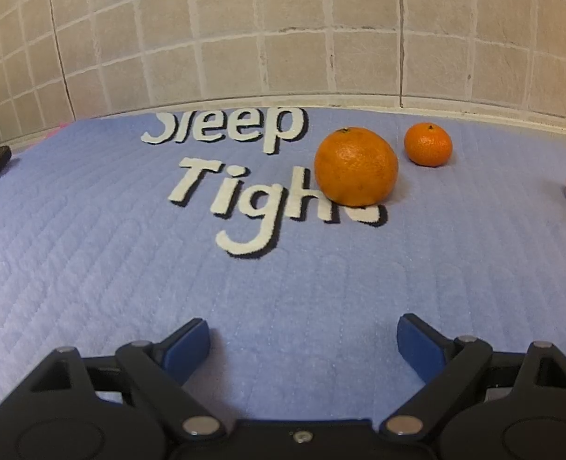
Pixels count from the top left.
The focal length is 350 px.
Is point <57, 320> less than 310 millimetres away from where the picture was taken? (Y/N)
Y.
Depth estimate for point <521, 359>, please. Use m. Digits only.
0.074
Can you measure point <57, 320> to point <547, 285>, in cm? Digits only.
26.5
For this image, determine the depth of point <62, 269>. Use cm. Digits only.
17.2
